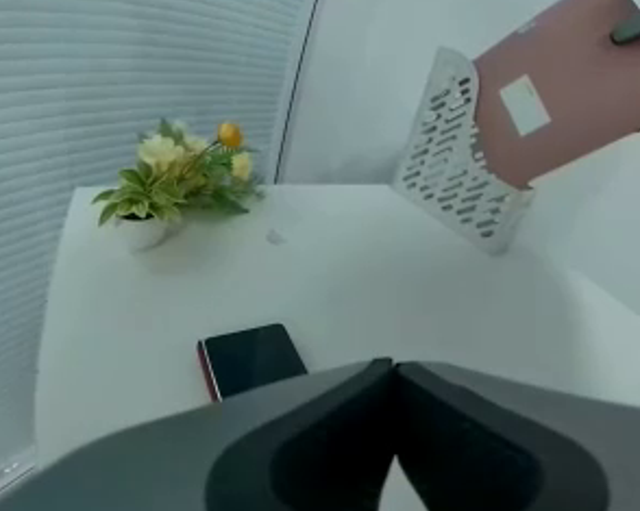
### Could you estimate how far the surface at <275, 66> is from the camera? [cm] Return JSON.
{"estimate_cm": 75}

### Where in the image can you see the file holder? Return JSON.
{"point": [464, 159]}

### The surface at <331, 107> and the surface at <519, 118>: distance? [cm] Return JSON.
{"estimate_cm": 56}

